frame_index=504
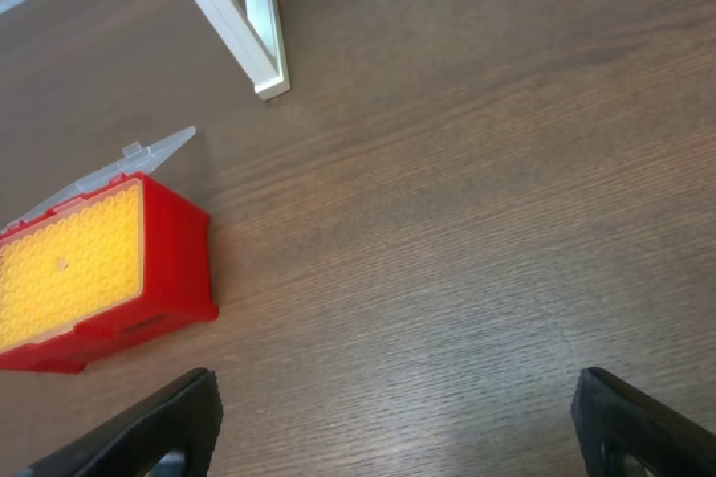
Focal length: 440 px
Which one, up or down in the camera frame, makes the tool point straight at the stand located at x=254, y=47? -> up
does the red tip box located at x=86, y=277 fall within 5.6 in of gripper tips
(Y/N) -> N
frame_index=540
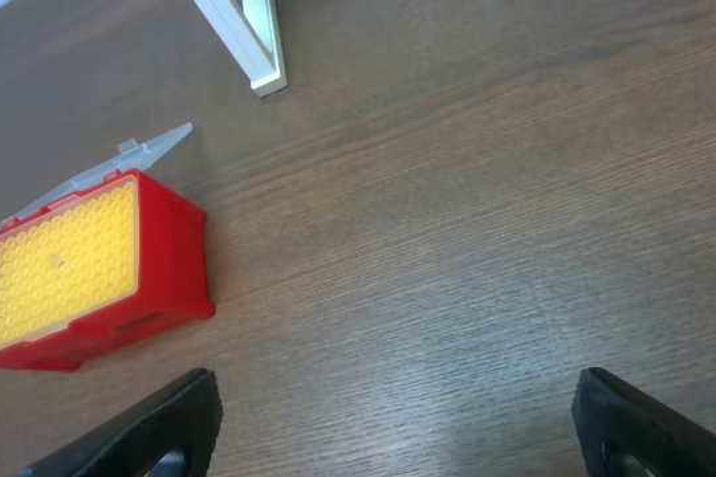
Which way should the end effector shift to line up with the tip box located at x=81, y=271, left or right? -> left
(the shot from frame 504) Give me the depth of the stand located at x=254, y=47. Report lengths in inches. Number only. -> 12
